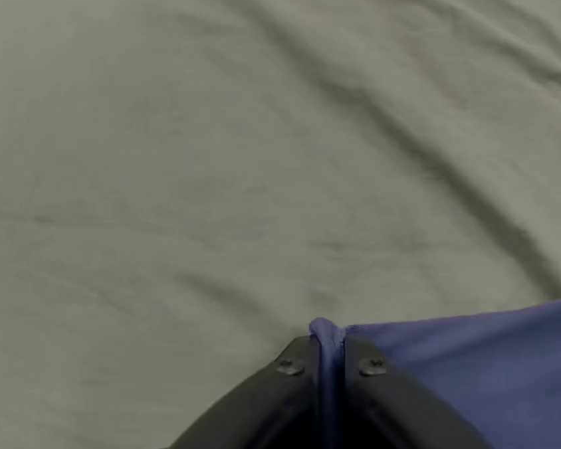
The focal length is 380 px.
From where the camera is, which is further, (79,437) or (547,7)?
(547,7)

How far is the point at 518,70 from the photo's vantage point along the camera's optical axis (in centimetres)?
15.0

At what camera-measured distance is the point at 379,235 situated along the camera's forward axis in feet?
0.42

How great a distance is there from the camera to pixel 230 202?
0.468 ft

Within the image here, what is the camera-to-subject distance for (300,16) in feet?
0.60

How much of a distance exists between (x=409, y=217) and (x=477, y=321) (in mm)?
44

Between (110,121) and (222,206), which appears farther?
(110,121)

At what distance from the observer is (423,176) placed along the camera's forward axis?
0.443 feet

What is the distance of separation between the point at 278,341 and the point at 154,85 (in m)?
0.14

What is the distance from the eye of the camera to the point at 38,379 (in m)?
0.12

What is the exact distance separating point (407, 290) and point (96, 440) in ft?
0.40

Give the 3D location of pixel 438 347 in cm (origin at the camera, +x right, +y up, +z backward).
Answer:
(4.8, -4.0, -10.8)

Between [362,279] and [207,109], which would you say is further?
[207,109]

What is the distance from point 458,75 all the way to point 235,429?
16.7 centimetres

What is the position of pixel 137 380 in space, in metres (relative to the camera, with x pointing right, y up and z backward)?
(-0.050, -0.055, -0.121)

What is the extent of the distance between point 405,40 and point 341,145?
0.07 meters

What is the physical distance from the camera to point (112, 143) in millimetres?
165

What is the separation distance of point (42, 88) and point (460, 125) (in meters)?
0.23

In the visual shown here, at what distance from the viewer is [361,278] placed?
0.12 m

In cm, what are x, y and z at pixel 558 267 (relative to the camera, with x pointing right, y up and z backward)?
(10.0, -1.9, -11.2)

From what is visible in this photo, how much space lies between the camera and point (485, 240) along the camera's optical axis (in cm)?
12.1
